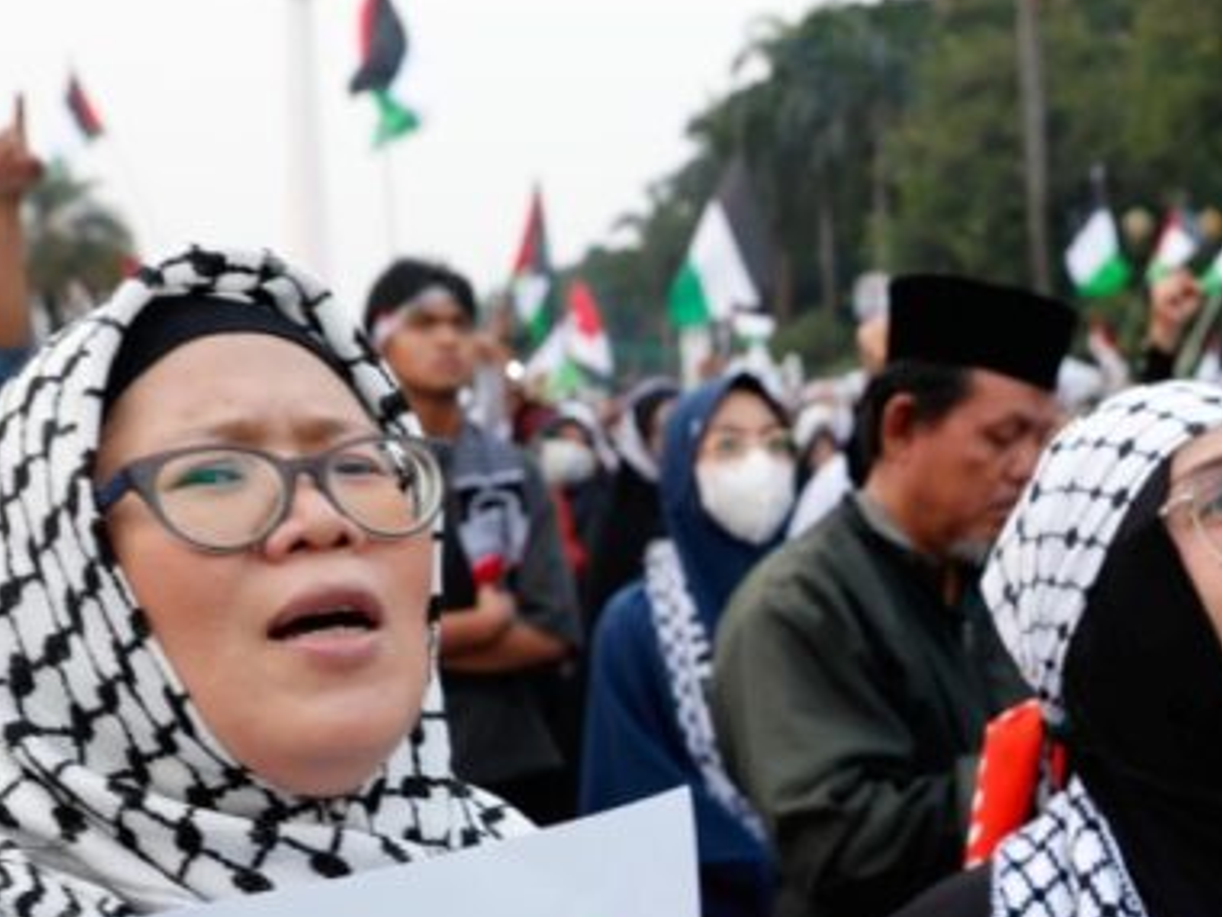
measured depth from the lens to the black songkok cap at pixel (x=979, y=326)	4.01 m
